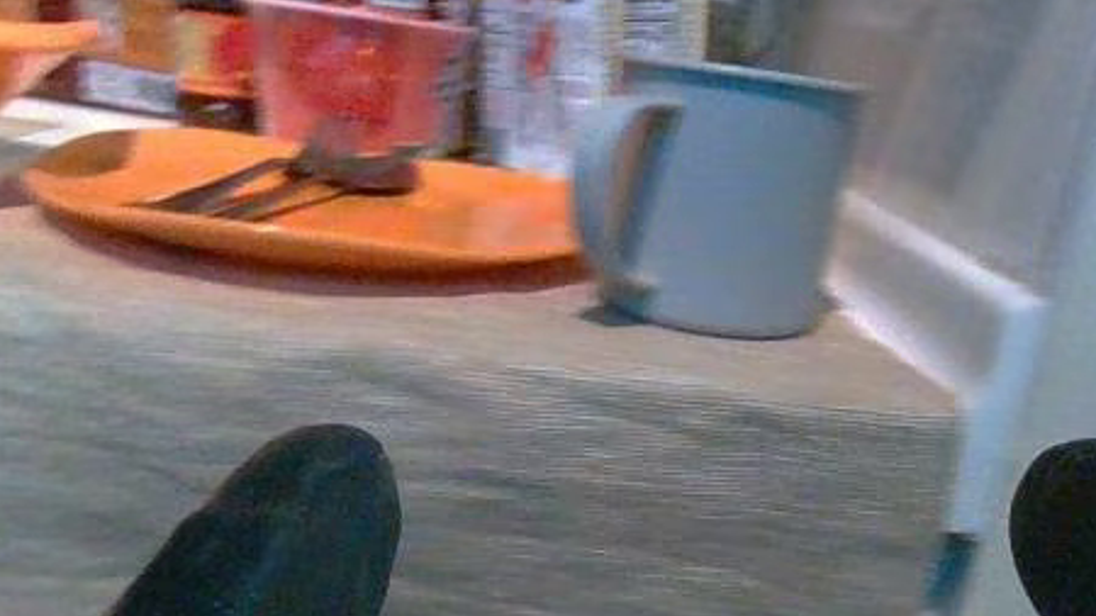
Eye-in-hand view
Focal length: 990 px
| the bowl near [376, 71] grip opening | 5.8 centimetres |
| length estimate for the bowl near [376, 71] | 11.1 centimetres |
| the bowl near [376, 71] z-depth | 51.8 centimetres |
